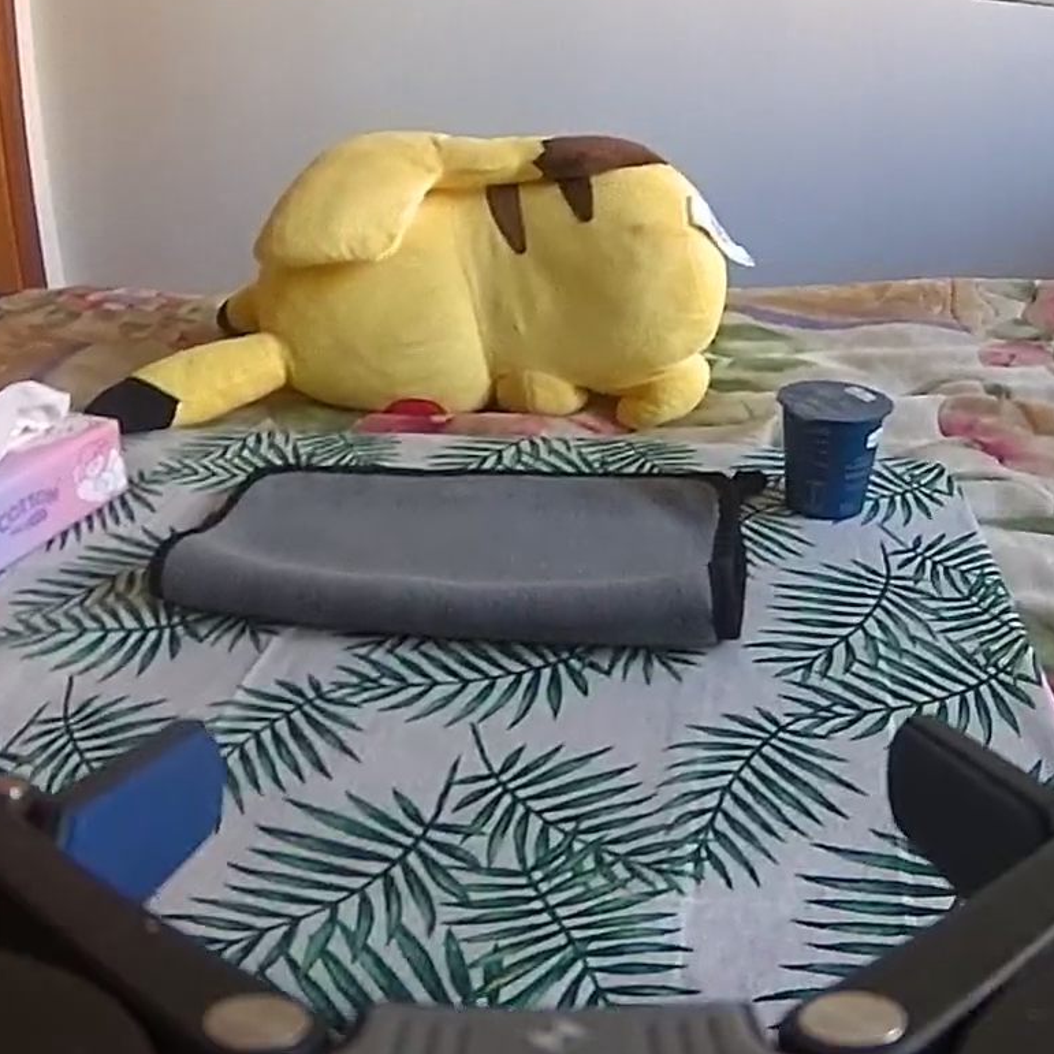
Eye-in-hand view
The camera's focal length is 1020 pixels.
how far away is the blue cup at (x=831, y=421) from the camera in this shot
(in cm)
Approximately 54.8 cm.
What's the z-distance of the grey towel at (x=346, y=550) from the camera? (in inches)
Approximately 20.6 in.
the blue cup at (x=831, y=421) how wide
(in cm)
Approximately 5.3 cm.
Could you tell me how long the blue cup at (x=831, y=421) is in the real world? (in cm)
Approximately 8.1 cm.
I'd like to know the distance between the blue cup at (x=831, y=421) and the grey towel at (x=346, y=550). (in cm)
Approximately 27.3 cm.
